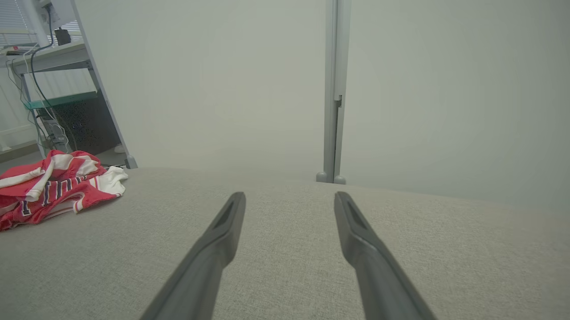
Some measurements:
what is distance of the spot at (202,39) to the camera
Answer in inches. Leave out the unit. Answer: 27.8
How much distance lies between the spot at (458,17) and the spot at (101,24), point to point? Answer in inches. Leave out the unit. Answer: 45.2
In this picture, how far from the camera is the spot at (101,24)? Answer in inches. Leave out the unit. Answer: 31.2
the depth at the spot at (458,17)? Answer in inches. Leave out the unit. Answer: 18.6
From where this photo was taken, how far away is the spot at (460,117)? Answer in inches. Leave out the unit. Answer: 21.9
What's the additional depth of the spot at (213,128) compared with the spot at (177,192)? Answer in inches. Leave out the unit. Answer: 16.1
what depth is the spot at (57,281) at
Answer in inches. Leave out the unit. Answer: 10.3
